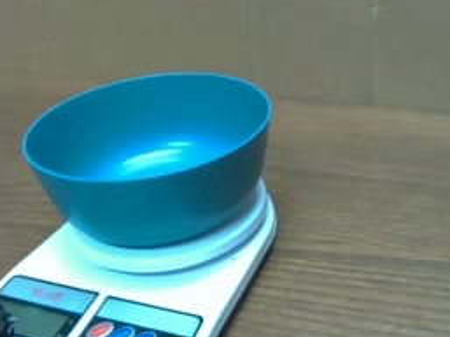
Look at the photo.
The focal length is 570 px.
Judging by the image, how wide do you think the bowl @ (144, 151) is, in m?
I'd put it at 0.139 m.
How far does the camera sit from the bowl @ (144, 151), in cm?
Around 46.3 cm.
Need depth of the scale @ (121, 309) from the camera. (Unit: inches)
13.4 in or so.
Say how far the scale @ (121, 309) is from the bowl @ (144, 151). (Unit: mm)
Roughly 152 mm in a straight line.
